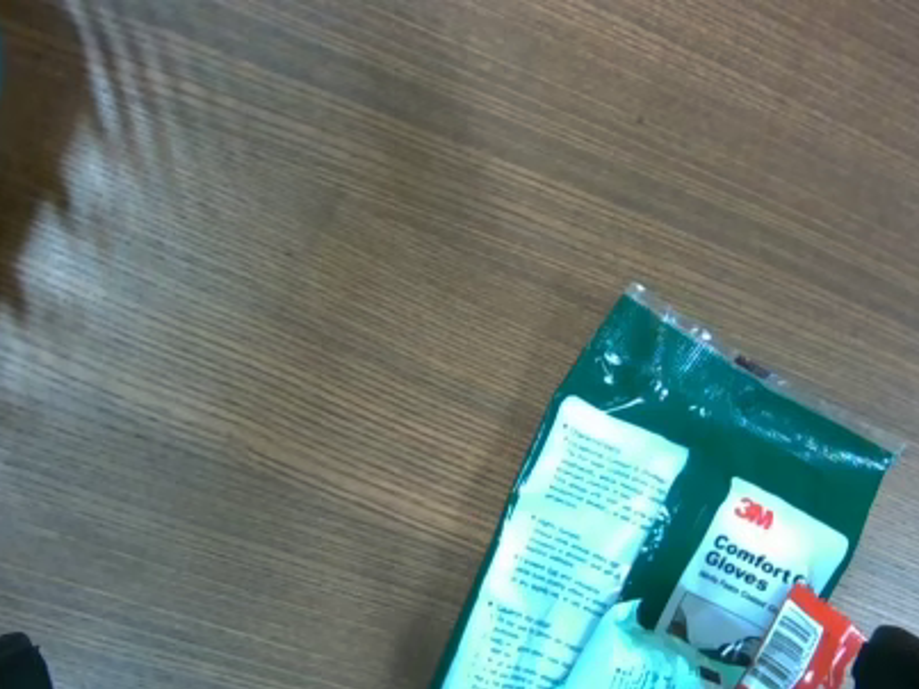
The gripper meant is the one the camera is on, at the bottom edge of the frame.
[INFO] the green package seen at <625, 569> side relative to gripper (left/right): right
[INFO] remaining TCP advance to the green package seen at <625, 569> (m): 0.15
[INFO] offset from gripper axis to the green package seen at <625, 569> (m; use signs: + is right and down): 0.06, 0.10
